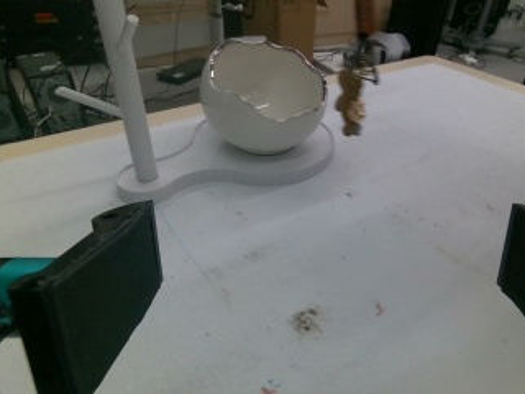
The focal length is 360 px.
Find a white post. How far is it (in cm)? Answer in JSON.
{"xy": [130, 99], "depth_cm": 29.7}
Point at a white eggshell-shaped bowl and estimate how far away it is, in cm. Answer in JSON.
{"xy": [263, 99], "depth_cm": 42.7}
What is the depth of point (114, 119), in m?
1.847
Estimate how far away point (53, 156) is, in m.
0.392
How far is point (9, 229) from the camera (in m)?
0.301
